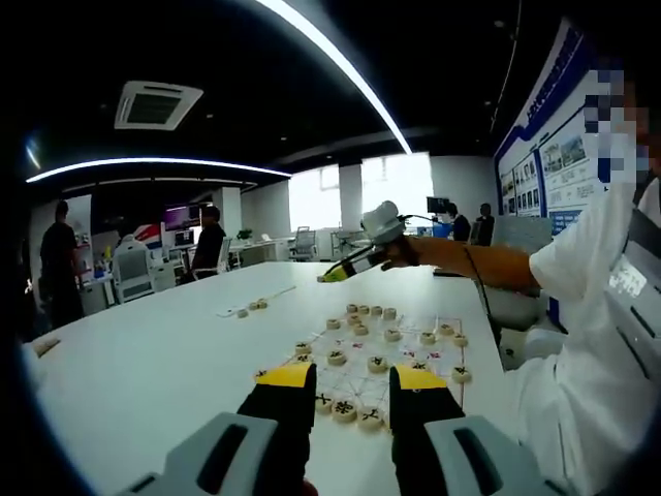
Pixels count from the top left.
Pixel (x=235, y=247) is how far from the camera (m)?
Around 3.82 metres.
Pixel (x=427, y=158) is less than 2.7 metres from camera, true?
No
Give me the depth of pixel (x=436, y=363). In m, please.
Estimated at 0.27 metres.
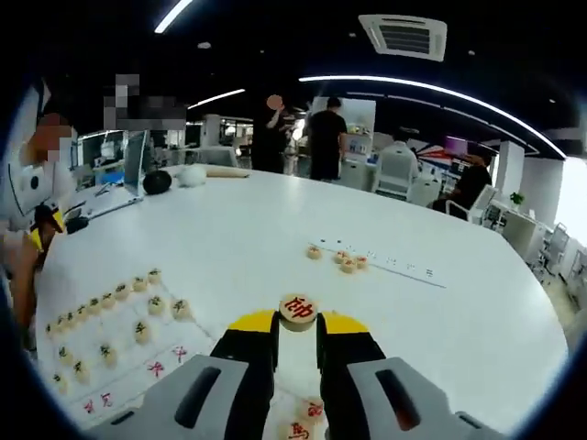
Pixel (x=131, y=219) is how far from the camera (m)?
Around 0.41 metres.
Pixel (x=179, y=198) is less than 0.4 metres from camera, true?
No
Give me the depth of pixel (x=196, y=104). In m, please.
Estimated at 4.17 metres.
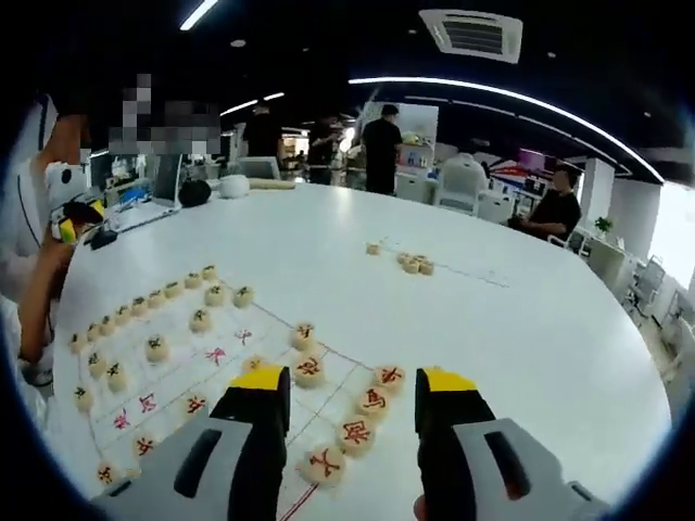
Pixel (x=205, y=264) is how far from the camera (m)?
Around 0.32 metres.
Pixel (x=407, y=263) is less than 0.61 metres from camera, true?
Yes
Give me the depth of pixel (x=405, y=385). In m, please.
Estimated at 0.17 metres.
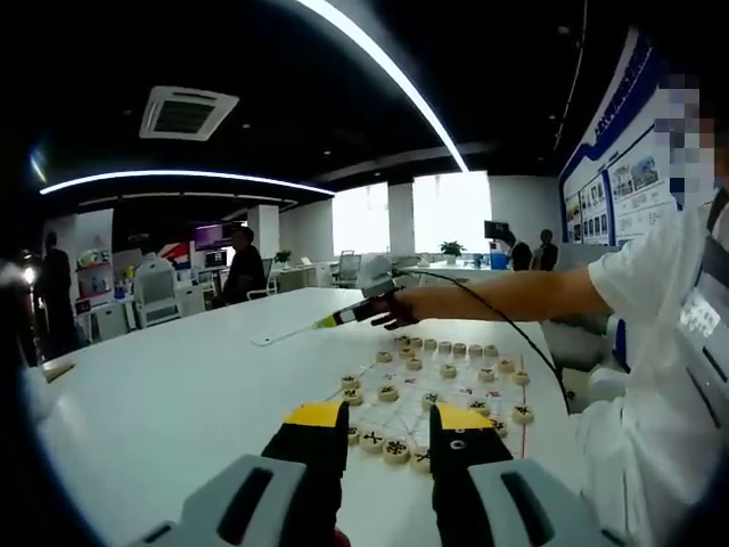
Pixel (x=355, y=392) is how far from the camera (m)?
Around 0.30 metres.
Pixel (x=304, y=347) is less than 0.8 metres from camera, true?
Yes
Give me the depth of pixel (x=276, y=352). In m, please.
Estimated at 0.46 metres.
